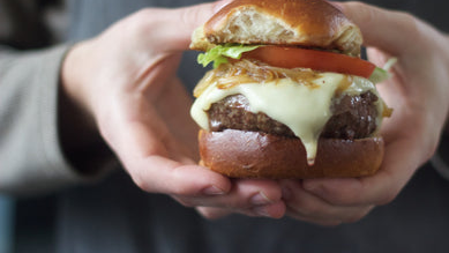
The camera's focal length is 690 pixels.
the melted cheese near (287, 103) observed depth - 13.6 in.
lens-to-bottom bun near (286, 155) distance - 13.9 in.
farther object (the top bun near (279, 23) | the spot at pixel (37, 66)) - The spot at pixel (37, 66).
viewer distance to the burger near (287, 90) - 13.7 in.
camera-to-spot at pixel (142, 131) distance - 14.8 in.
